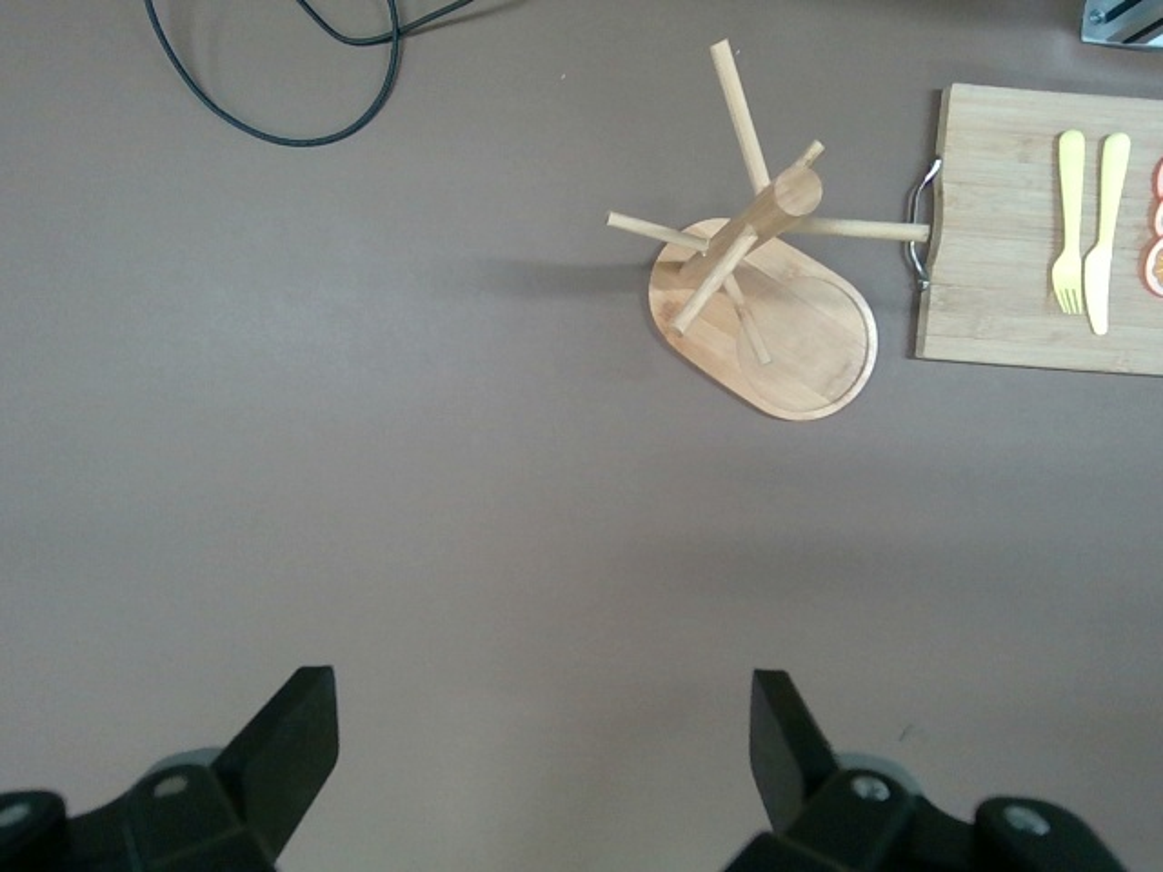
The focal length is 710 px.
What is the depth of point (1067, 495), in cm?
66.3
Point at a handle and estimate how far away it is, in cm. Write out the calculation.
Pixel: (1116, 149)
Opposite edges: (1103, 242), (1118, 133)
Apparent size = sqrt((1118 - 1103)^2 + (242 - 133)^2) = 110 px
Physical size: about 9.4 cm
Distance = focal length * physical size / apparent size = 710 * 9.4 / 110 = 60.7 cm
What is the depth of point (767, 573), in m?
0.660
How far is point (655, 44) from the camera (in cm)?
61.7
